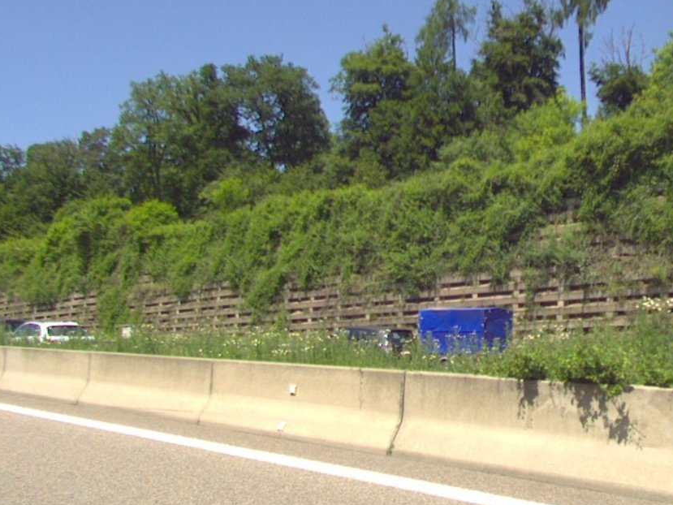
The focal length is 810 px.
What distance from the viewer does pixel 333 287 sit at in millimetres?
45198

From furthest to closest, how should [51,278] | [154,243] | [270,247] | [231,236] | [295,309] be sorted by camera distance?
[51,278], [154,243], [231,236], [270,247], [295,309]

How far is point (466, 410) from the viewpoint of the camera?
7325 millimetres

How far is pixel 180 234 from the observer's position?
59117 millimetres

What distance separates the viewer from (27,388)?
48.5ft

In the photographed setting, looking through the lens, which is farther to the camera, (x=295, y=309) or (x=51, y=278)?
(x=51, y=278)

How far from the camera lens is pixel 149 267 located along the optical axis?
60.6 meters

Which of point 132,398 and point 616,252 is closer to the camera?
point 132,398

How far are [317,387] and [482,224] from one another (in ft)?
98.2

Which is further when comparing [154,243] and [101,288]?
[101,288]

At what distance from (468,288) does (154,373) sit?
27229 millimetres

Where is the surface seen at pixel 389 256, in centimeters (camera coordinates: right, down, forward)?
(282, 25, 4205)

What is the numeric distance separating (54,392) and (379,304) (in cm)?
2879

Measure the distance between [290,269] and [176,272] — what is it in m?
12.9

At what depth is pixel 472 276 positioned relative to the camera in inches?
1471

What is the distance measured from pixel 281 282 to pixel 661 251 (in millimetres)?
24116

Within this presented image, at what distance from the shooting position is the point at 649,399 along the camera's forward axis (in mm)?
5994

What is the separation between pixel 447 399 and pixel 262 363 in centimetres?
331

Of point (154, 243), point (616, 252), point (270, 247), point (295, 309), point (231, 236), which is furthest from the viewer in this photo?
point (154, 243)

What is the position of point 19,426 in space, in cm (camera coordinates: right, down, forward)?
(-408, 224, 1119)

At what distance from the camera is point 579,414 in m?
6.45

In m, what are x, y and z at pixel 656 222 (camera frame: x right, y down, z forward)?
(12.59, -1.16, 30.63)

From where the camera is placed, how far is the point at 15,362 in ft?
51.1
